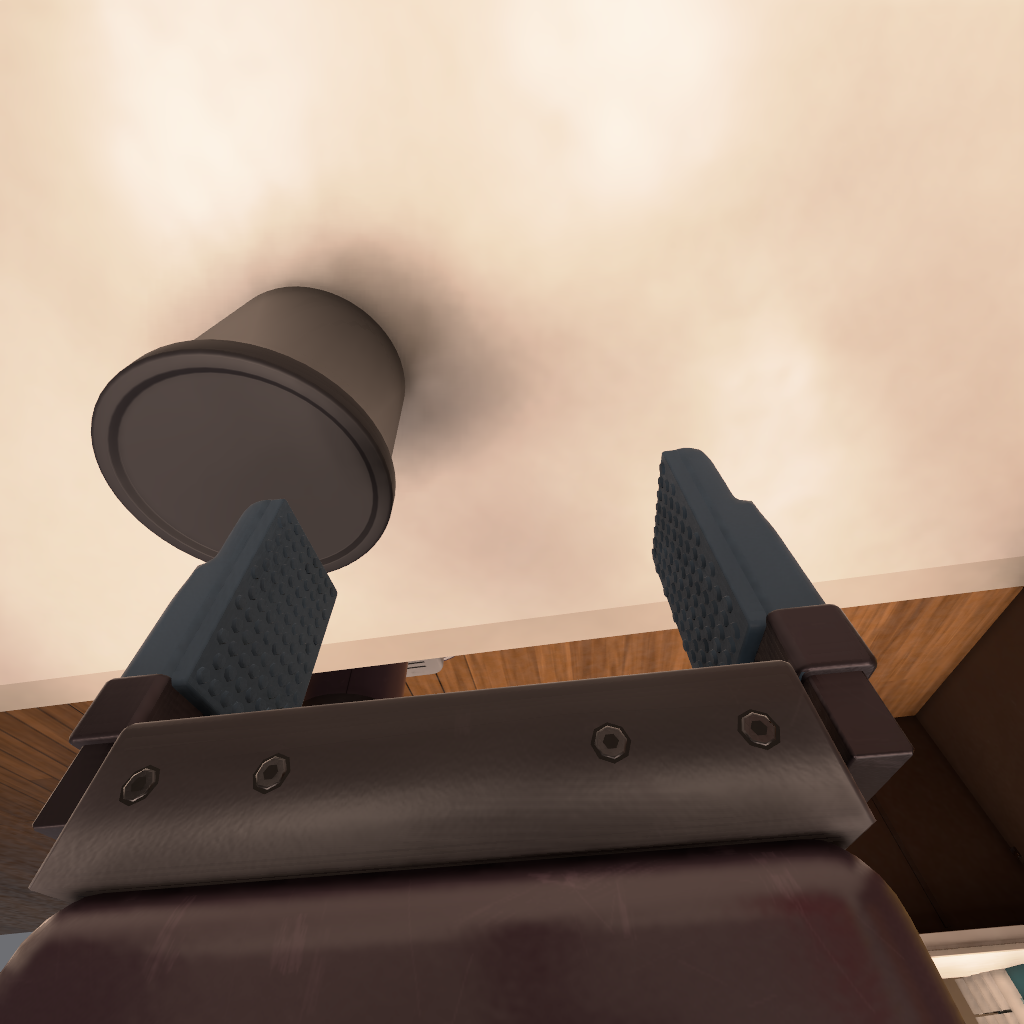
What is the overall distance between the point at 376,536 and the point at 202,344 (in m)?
0.081

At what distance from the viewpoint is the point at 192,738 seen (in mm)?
66

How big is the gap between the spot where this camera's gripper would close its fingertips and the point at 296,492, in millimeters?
77

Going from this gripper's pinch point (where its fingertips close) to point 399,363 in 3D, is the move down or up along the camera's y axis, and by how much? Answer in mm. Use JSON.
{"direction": "up", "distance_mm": 75}

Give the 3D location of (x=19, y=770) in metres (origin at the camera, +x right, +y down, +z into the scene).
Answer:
(-2.601, 1.365, 2.507)

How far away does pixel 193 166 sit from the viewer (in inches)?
6.98

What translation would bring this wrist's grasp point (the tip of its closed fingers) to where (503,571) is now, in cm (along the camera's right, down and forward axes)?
(0.2, 3.6, 19.6)

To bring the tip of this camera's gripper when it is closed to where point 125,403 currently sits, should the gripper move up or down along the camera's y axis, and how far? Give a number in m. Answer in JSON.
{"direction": "up", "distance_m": 0.037}

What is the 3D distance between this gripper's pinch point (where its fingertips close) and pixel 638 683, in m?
0.074

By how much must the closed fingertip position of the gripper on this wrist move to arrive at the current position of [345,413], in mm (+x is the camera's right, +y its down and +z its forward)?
(-43, -35, 16)

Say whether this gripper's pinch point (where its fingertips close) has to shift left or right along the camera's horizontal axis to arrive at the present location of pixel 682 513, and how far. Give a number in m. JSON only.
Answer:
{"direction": "right", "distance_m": 0.045}

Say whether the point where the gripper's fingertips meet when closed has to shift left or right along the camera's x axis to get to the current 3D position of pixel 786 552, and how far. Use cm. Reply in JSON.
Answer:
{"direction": "right", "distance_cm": 5.8}

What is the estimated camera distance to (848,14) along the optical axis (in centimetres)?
16.0

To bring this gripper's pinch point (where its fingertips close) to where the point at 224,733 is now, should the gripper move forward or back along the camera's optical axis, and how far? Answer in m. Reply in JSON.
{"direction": "back", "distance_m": 0.065}

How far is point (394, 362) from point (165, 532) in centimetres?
11.3

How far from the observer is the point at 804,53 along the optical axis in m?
0.166

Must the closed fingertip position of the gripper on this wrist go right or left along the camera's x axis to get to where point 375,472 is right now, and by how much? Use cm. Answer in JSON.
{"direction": "left", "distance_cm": 3.8}

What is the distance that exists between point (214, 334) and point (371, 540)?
86 mm

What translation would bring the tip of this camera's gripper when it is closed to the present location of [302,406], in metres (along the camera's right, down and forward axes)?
(-0.056, -0.037, 0.015)

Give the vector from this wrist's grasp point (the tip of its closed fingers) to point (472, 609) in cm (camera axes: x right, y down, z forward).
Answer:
(-2.1, 6.7, 22.0)
